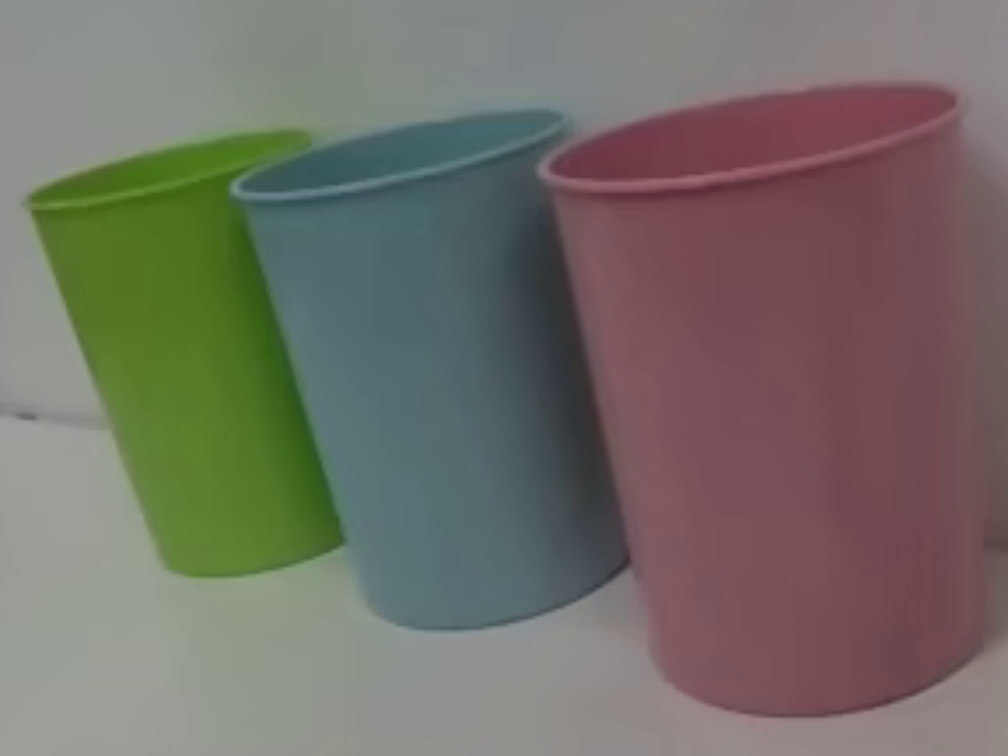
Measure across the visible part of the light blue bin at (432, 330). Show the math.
Real size ≈ 26.2 cm
Opposite edges: (393, 132), (491, 620)
Size in the image = √((491 - 393)² + (620 - 132)²) = 498 px
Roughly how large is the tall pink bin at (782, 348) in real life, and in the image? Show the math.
Real size ≈ 26.5 cm
Opposite edges: (746, 98), (829, 712)
Size in the image = √((829 - 746)² + (712 - 98)²) = 620 px
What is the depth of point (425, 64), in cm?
73.0
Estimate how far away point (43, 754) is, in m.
0.635
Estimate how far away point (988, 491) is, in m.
0.641
